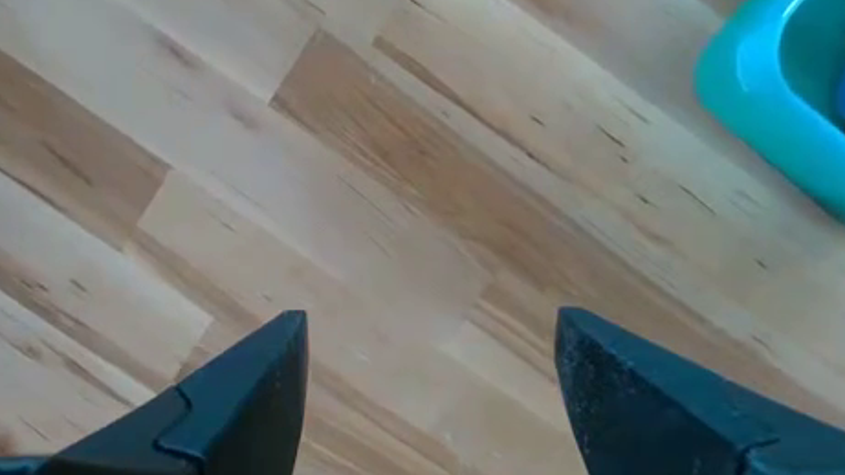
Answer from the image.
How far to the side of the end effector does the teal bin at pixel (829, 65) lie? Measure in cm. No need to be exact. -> 17 cm to the right.
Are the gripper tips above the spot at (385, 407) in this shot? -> Yes.
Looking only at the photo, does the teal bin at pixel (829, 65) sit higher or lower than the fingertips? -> Higher.
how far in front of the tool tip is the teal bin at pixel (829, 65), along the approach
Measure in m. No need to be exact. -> 0.16 m.
